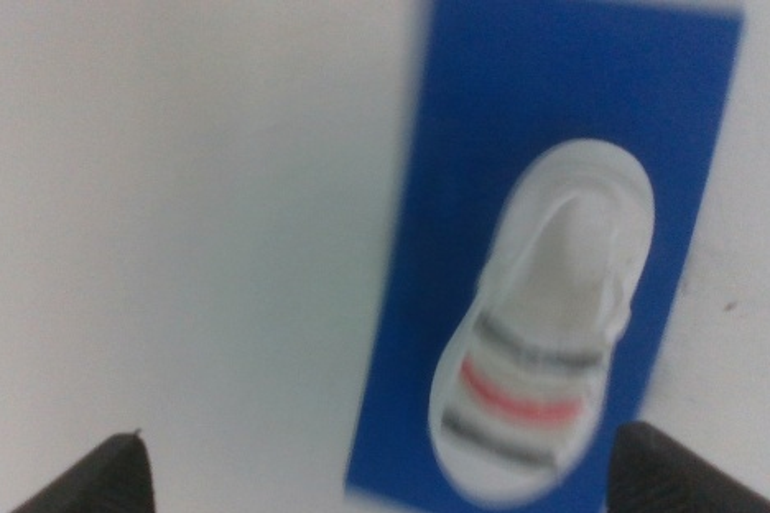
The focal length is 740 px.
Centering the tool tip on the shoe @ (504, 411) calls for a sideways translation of 0.05 metres right.
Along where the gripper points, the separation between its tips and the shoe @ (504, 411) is 0.12 metres.
